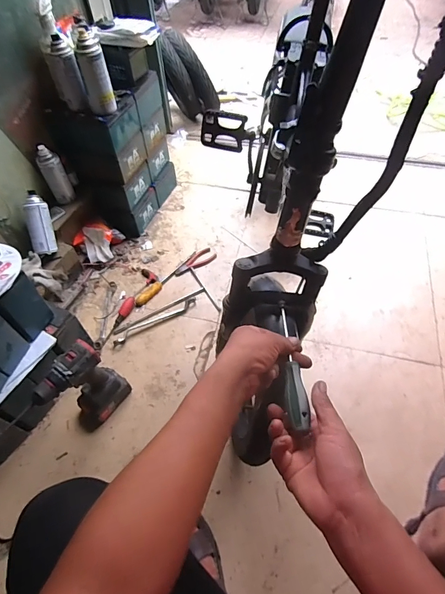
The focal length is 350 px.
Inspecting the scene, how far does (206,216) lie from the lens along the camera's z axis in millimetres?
1252

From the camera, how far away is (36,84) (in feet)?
2.978

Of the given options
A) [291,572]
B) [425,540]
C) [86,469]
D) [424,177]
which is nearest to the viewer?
[425,540]

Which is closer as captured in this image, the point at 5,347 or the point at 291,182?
the point at 291,182

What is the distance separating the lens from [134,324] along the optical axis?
3.268 ft

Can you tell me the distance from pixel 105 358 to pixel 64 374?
0.268 m

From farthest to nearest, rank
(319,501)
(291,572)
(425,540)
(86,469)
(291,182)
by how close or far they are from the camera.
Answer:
(86,469) > (291,572) > (425,540) > (291,182) > (319,501)

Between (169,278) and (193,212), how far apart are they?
0.314 m

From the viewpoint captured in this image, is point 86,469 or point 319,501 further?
point 86,469

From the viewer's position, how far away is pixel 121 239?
3.860ft

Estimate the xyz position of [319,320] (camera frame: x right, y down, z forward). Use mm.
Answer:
(273, 67, 989)

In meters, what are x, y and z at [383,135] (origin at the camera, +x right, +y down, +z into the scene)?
(0.771, -0.776, 1.690)

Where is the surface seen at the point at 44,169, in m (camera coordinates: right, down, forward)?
(-0.491, -0.350, 0.970)

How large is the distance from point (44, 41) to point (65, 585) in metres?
1.068

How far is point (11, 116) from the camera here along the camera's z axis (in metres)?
0.869

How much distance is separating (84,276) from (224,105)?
1.272 meters

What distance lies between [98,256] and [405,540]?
1.024 metres

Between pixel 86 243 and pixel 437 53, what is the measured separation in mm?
1007

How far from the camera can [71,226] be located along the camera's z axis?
1.097 m

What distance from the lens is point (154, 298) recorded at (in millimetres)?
1047

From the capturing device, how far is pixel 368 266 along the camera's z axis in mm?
1103

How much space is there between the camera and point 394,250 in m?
1.139

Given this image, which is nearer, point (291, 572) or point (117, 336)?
point (291, 572)
